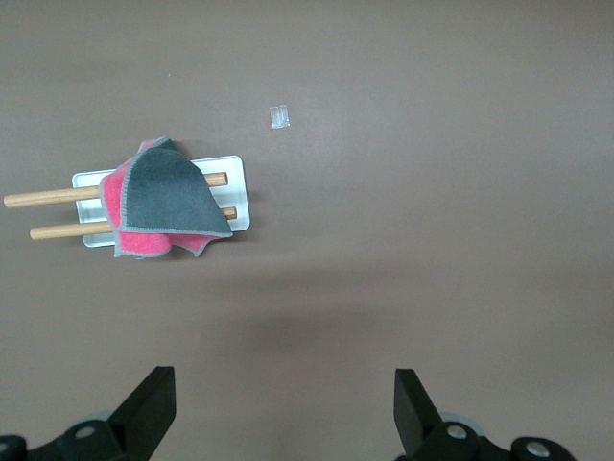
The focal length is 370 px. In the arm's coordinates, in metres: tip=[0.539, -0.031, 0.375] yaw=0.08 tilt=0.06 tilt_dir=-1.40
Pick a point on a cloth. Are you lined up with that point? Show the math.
Cloth: pixel (168, 193)
Going straight down, the gripper lands at: (301, 238)
Offset right in the image ≈ -0.137 m
Offset up in the image ≈ 0.073 m
Image right, in the arm's axes = (cos(yaw), sin(yaw)) = (cos(0.08), sin(0.08)) = (0.997, 0.080)
Image up, in the arm's axes = (-sin(yaw), cos(yaw)) = (-0.080, 0.997)
Move = offset right × image right + offset up × image up = -0.137 × (0.997, 0.080) + 0.073 × (-0.080, 0.997) = (-0.142, 0.062) m
New position = tip + move = (0.539, -0.031) + (-0.142, 0.062) = (0.397, 0.031) m
Length of the move = √((-0.142)² + 0.062²) = 0.155 m
Lined up (within 0.02 m)? 0.155 ≥ 0.02, so no
